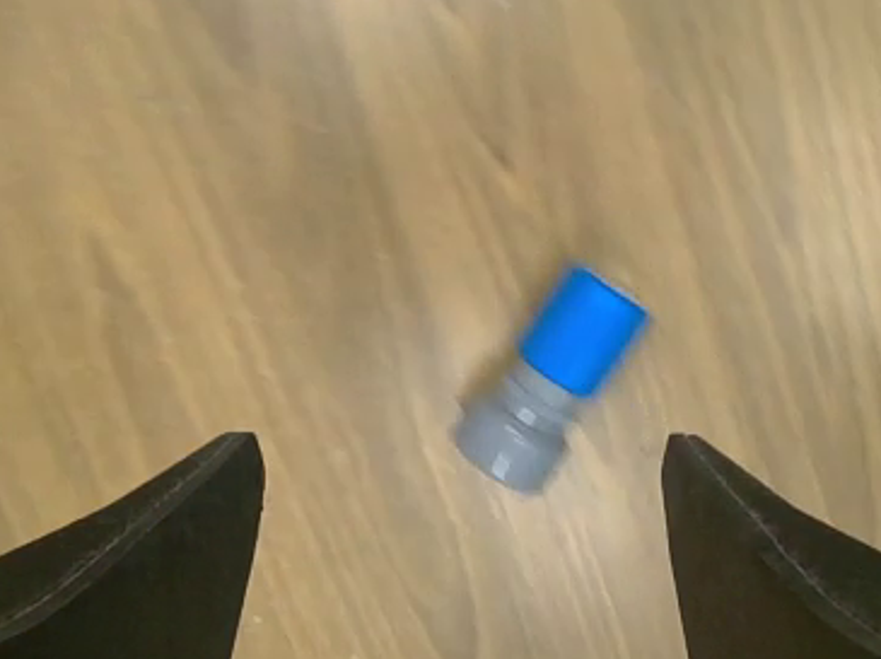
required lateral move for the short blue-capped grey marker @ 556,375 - Right.
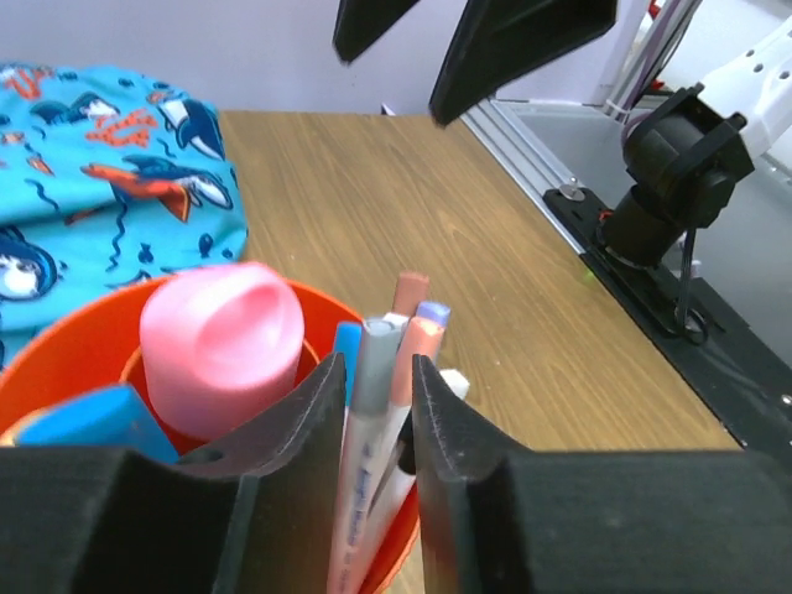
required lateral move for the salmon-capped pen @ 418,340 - Right.
